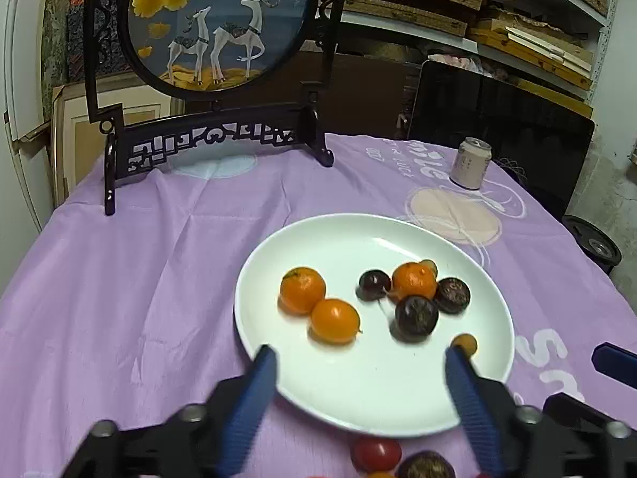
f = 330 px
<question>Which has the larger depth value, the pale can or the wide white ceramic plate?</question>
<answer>I'd go with the pale can.</answer>
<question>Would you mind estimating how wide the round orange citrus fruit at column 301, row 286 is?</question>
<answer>It measures about 3.9 centimetres.</answer>
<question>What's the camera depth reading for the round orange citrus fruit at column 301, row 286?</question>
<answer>Roughly 27.2 centimetres from the viewpoint.</answer>
